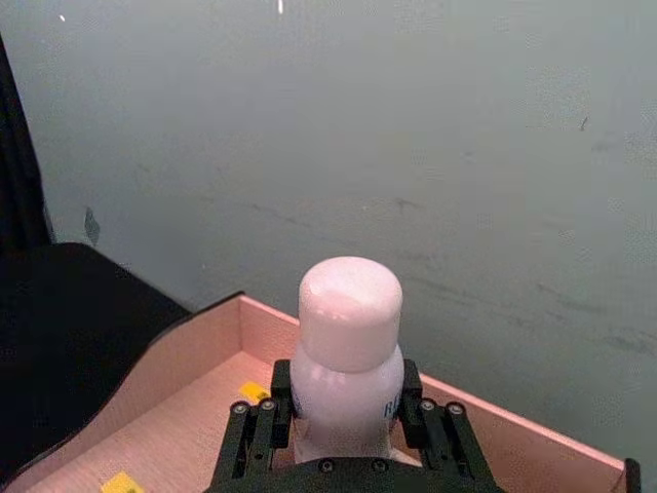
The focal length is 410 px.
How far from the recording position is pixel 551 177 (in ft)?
0.792

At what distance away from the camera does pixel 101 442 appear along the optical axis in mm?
258

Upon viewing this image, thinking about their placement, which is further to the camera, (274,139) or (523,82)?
(274,139)

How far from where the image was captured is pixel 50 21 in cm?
59.3

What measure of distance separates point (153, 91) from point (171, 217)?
156 millimetres

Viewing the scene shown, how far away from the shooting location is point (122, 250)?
664mm

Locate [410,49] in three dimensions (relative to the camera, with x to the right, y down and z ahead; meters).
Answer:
(0.057, -0.133, 0.272)

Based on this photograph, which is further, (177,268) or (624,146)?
(177,268)

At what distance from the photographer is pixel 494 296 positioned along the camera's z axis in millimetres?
285

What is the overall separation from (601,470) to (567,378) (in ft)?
0.250

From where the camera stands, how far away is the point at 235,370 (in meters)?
0.329

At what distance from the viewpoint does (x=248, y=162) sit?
407 mm

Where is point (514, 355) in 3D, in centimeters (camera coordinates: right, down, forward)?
(13.5, 7.8, 28.7)

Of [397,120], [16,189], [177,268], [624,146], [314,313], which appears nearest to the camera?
[314,313]

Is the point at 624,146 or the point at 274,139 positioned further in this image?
the point at 274,139

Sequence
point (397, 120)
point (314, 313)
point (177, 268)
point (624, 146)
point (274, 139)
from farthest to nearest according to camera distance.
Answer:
point (177, 268) > point (274, 139) > point (397, 120) > point (624, 146) > point (314, 313)

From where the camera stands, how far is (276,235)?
41.2 centimetres

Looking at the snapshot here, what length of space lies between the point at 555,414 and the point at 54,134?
834mm

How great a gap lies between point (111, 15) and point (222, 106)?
0.738ft

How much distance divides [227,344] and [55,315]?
34.4 cm

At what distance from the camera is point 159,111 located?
0.482 m

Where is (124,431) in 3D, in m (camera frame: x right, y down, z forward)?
(-0.134, 0.123, 0.266)
